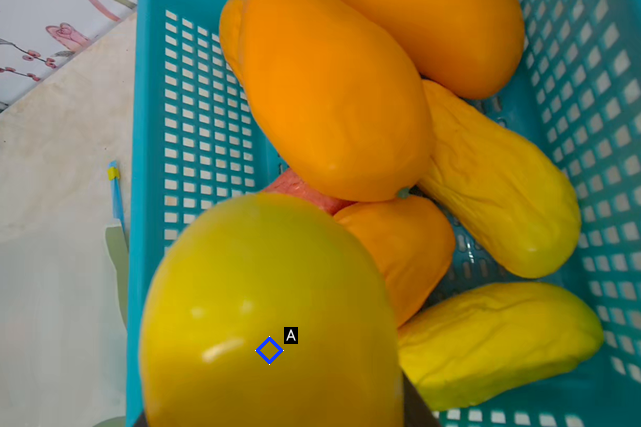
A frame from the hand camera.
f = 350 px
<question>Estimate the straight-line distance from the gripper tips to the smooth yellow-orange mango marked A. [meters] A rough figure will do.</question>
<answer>0.05 metres</answer>
